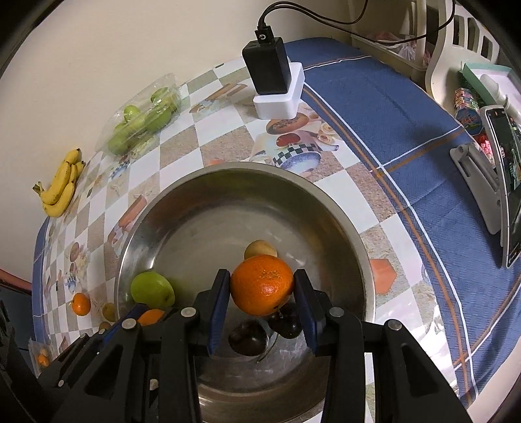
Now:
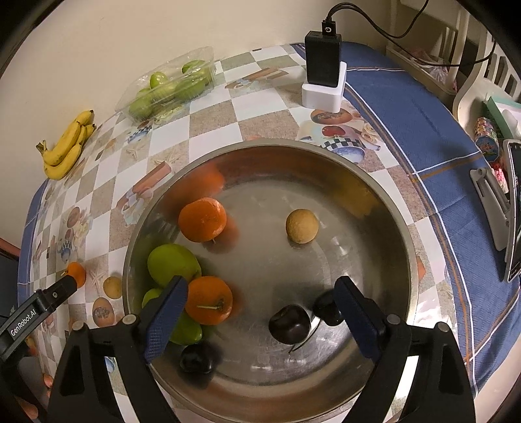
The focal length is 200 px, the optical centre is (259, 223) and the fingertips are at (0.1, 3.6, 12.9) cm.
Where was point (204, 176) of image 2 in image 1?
[169, 207]
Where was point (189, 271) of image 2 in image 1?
[161, 296]
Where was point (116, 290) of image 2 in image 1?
[112, 314]
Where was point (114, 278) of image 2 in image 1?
[110, 304]
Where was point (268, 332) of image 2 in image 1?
[229, 345]
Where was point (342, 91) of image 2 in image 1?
[297, 94]
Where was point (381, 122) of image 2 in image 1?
[340, 119]
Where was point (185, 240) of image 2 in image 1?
[160, 268]
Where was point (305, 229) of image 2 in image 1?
[260, 248]
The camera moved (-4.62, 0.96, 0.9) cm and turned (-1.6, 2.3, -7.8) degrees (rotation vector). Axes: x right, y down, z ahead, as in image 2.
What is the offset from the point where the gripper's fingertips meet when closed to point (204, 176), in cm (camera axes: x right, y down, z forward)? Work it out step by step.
Same point in image 1: (169, 207)
Lens distortion: too large to triangulate
Estimated depth ~ 17.5 cm
Right of the camera ~ -5.0 cm
Down from the camera ~ -4.3 cm
Offset = (right, down, depth) - fingertips = (-5.0, -4.3, 17.5) - (0.1, 3.6, 12.9) = (-5.1, -7.9, 4.6) cm
Is that point where the fingertips would close? no
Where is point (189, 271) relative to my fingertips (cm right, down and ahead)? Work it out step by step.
Same point in image 1: (161, 296)
Lens distortion: too large to triangulate
Estimated depth ~ 14.1 cm
Right of the camera ~ -5.3 cm
Down from the camera ~ 3.6 cm
Offset = (right, down, depth) - fingertips = (-5.3, 3.6, 14.1) - (0.1, 3.6, 12.9) = (-5.4, 0.0, 1.2) cm
Is that point where the fingertips would close? no
